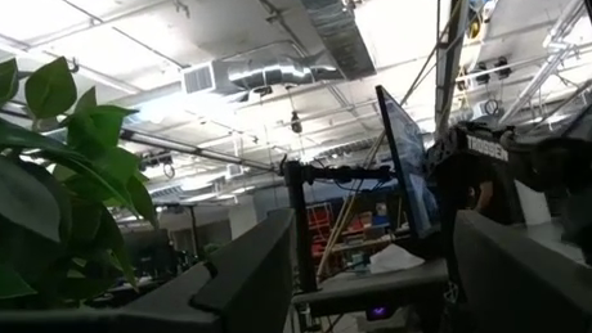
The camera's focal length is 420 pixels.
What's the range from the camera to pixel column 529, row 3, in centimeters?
345.7 cm.
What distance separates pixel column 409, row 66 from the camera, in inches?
167.1 in.
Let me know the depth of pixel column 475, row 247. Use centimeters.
8.6 cm.
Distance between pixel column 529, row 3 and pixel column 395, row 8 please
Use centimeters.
129.0 cm.
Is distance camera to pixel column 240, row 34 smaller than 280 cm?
No.
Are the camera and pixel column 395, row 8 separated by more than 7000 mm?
No.
